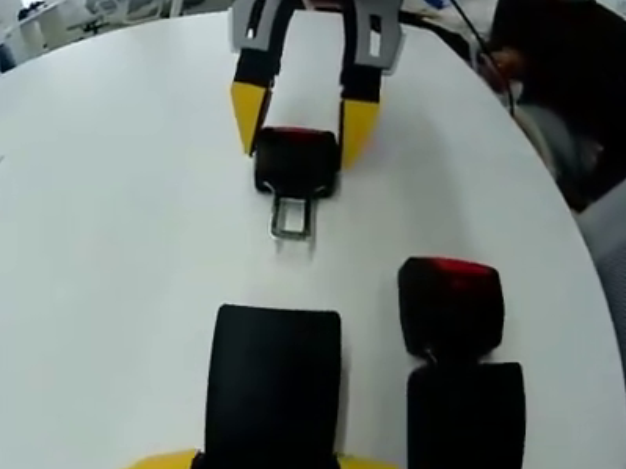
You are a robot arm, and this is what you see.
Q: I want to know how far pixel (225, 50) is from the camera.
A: 36.3 cm
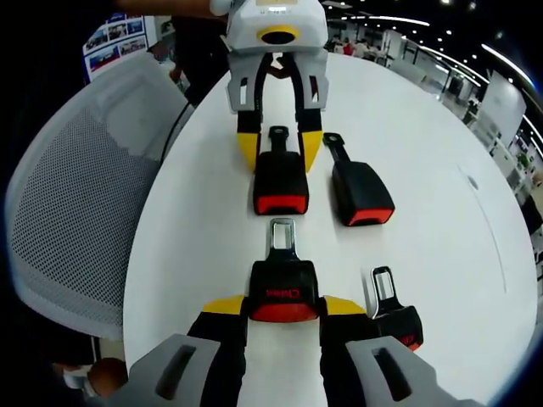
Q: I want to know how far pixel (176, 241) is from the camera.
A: 16.5 cm
